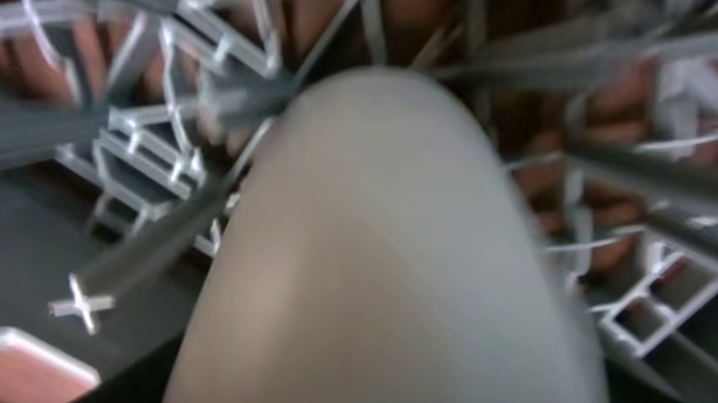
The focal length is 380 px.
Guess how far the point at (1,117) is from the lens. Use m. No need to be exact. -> 0.11 m.
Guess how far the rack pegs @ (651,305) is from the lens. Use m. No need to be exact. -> 0.18 m.
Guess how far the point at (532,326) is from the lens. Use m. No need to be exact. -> 0.07 m.
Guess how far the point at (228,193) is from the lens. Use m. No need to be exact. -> 0.15 m.
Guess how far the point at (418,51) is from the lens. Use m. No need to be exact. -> 0.15 m.
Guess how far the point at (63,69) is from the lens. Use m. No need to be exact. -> 0.14 m.
